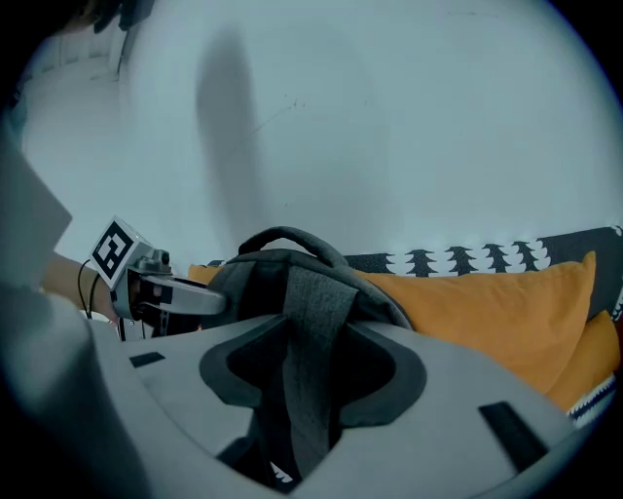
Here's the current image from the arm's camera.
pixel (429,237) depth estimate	0.207 metres
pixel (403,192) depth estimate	0.195 metres
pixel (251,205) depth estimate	0.344 metres
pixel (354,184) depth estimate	0.222 metres
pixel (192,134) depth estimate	0.309 metres
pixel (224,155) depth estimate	0.303 metres
